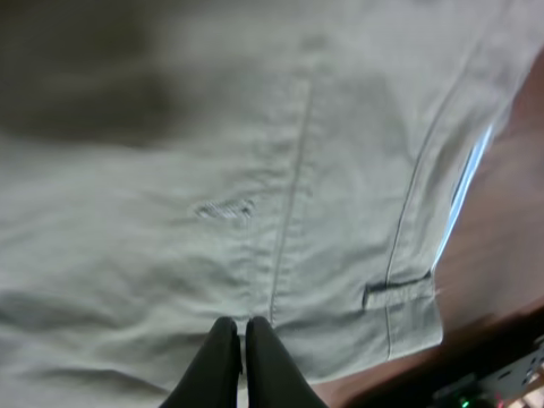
**Question:** What's the distance from my viewpoint to the cloth seen at (217, 170)? A rough figure will do.
**Answer:** 156 millimetres

**Question:** Say which is nearer to the lens: pixel (477, 326) or pixel (342, 92).
**Answer:** Pixel (342, 92)

**Question:** Would you say pixel (73, 59) or pixel (270, 365) is farther from the camera?
**Answer:** Pixel (73, 59)

**Question:** how far apart the cloth seen at (217, 170) and pixel (223, 170)
A rough figure will do.
**Answer:** 3 millimetres

**Question:** depth from camera for pixel (215, 292)
A rough figure will do.
**Answer:** 186 millimetres

